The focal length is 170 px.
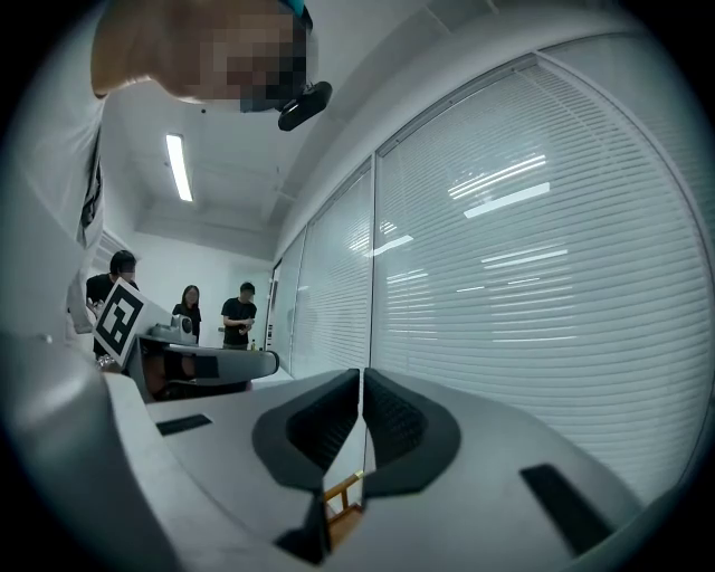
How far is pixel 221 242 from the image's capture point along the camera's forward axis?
2.738 m

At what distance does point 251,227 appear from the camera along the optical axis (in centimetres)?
315.4

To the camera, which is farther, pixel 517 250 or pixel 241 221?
pixel 241 221

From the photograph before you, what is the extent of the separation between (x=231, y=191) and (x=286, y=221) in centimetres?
119.6

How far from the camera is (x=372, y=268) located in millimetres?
759

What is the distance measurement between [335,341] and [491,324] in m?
0.738

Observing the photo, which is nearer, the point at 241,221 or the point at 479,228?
the point at 479,228

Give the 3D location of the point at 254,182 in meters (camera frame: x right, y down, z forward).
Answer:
(-1.844, -1.808, 2.284)

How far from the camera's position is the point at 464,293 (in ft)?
1.442

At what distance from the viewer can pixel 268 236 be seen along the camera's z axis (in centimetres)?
336.8

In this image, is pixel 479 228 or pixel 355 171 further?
pixel 355 171

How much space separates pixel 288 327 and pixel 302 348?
479 millimetres

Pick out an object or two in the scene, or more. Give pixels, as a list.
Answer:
- wooden rack (344, 492)

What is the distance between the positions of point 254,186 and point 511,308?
3.538 m

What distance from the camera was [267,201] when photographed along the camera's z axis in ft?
8.756

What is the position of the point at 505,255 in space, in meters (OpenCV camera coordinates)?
(0.371, -0.089, 0.360)

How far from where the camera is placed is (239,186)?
2285 millimetres

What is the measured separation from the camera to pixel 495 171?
38.5 cm
